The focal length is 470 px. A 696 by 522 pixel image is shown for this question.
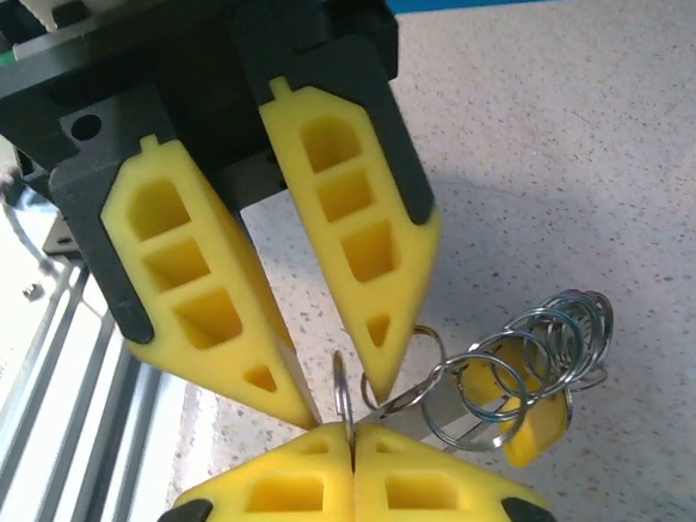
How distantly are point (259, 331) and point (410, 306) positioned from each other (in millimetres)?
30

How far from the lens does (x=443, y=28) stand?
0.513m

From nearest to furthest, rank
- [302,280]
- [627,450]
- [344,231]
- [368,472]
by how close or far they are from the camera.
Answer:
1. [368,472]
2. [344,231]
3. [627,450]
4. [302,280]

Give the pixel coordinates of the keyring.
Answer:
[525, 342]

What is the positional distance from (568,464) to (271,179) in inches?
7.82

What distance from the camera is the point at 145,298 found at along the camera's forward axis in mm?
88

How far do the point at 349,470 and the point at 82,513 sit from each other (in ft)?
0.749

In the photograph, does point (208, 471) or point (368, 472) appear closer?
point (368, 472)

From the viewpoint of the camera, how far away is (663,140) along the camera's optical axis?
371 millimetres

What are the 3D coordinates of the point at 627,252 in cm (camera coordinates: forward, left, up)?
(30.4, -18.3, 0.5)

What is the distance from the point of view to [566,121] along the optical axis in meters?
0.395

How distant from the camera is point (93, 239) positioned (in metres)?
0.089

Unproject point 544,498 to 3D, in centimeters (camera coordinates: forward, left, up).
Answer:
(21.6, -9.3, -11.2)

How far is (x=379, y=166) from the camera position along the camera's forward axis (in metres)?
0.094

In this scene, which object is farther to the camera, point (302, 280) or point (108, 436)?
point (302, 280)

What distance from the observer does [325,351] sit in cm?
27.4

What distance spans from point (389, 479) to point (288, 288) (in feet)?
0.790

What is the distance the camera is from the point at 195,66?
102mm
